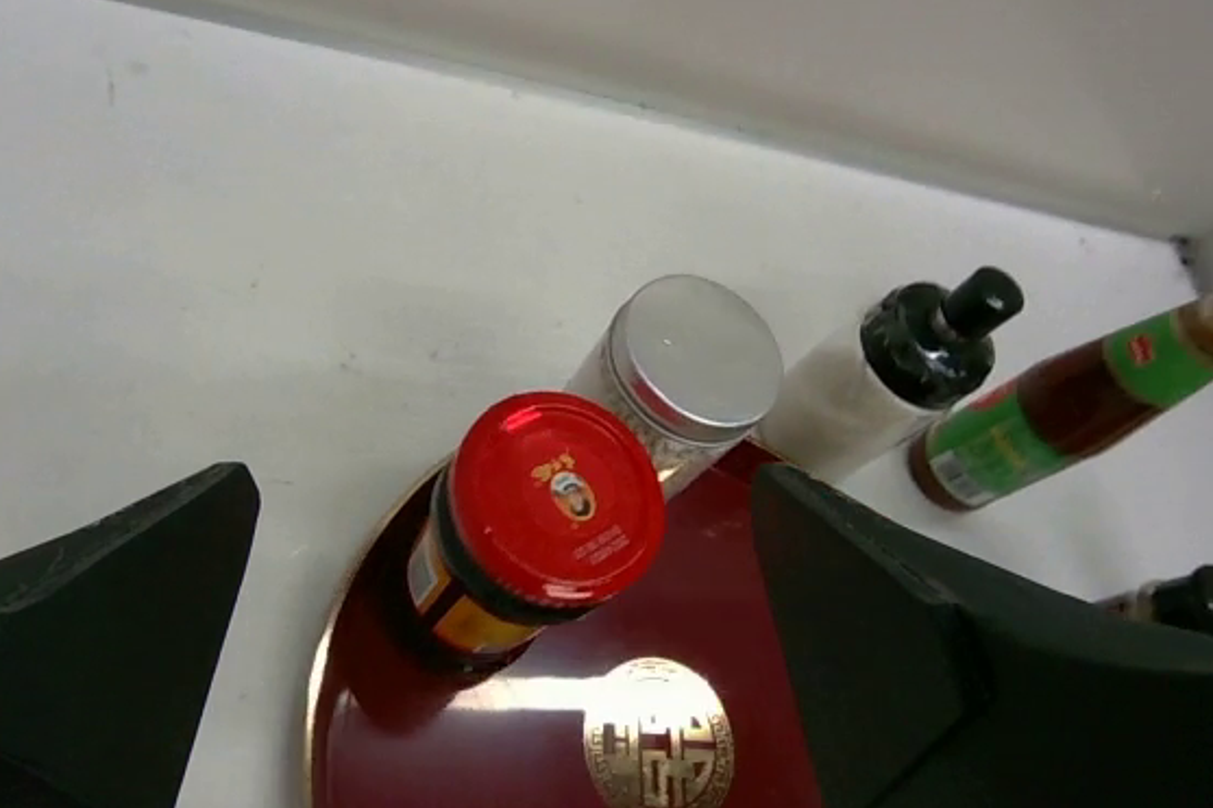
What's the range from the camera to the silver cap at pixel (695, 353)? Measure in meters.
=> About 0.271 m.
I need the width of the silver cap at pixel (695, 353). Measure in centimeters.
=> 5.5 cm wide.
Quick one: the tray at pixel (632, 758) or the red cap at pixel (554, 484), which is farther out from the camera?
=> I think the tray.
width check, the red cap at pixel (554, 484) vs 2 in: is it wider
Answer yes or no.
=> yes
